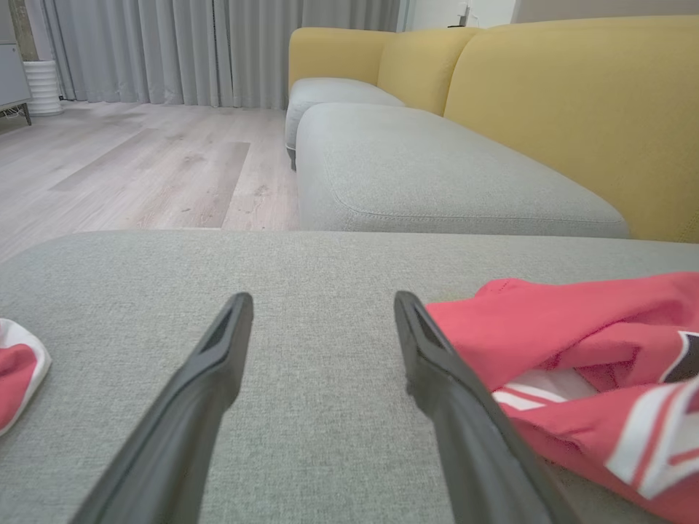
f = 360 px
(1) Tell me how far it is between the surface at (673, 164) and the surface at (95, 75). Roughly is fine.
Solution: Approx. 4.0 metres.
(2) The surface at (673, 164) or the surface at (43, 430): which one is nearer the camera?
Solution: The surface at (43, 430).
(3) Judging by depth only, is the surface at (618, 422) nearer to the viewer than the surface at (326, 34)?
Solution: Yes.
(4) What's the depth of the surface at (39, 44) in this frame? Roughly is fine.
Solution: Approx. 2.6 metres.
